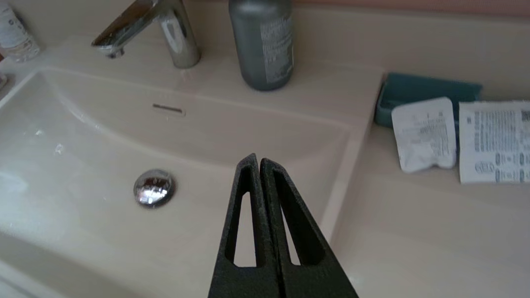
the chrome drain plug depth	52.0cm
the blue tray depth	40.5cm
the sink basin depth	60.5cm
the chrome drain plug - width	7.1cm
